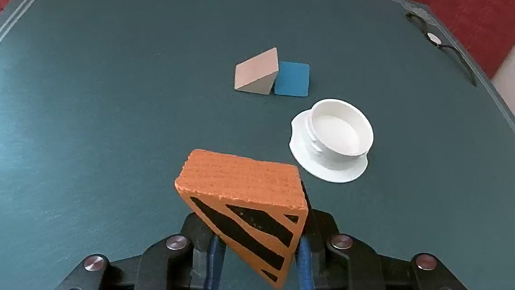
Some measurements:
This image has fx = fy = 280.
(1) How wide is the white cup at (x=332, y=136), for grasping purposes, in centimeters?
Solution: About 5.7 centimeters.
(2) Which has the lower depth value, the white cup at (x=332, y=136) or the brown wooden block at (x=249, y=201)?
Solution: The brown wooden block.
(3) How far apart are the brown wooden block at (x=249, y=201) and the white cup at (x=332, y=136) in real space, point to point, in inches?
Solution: About 4.9 inches.
